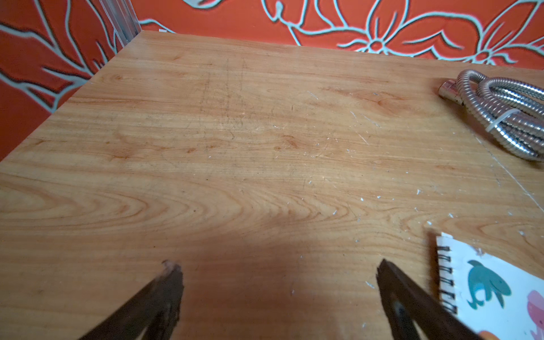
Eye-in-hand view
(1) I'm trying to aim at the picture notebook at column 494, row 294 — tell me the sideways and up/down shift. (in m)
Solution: Roughly 0.162 meters to the right and 0.054 meters down.
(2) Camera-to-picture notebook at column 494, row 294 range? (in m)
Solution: Estimated at 0.139 meters.
